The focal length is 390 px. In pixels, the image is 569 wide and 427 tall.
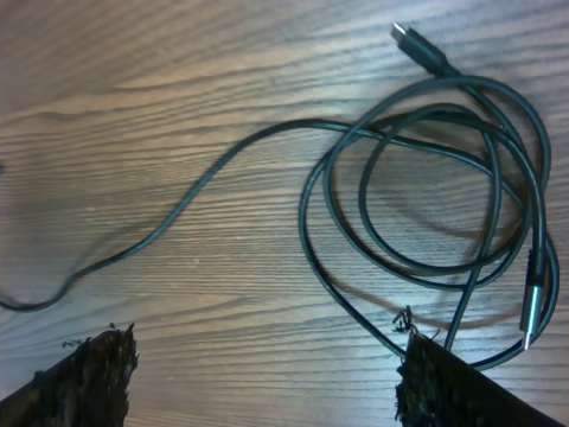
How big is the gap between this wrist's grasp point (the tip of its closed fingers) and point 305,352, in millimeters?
199

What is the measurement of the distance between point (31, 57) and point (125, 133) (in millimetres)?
91

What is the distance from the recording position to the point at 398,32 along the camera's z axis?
0.20m

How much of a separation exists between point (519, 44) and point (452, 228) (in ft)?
0.32

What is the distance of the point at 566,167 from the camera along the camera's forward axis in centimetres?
19.5

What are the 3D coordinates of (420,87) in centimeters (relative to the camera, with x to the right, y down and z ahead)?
(6.7, -6.2, 19.1)

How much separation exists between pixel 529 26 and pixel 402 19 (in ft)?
0.19

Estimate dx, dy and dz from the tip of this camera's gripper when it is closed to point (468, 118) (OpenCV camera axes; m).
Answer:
(0.092, -0.080, 0.092)

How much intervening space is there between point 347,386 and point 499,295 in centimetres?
12.3

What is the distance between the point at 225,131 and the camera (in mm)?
244

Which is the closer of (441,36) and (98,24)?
(441,36)

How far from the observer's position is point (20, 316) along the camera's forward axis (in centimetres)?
37.5

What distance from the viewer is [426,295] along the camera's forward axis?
0.24 m

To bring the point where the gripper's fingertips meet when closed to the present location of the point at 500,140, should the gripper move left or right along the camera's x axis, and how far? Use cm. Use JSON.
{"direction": "right", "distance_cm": 10.5}

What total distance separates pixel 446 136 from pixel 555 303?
10.4 centimetres

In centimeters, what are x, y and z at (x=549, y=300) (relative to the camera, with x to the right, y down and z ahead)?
(13.9, 4.6, 20.5)

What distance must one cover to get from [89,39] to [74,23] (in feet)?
0.05

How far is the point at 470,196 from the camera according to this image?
0.698 feet

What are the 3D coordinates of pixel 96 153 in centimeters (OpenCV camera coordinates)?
(-14.0, -4.4, 28.0)

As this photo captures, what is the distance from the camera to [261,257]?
0.874 ft

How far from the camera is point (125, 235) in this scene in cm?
29.8

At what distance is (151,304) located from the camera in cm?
31.3

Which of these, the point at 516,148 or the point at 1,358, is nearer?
the point at 516,148

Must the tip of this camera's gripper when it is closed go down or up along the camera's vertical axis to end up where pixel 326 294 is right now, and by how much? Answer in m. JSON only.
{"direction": "down", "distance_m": 0.020}

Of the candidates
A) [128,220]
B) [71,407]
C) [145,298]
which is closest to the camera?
[71,407]

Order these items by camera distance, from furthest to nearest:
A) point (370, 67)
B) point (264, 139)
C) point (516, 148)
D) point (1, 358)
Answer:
1. point (1, 358)
2. point (264, 139)
3. point (370, 67)
4. point (516, 148)

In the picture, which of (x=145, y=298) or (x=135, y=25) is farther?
(x=145, y=298)
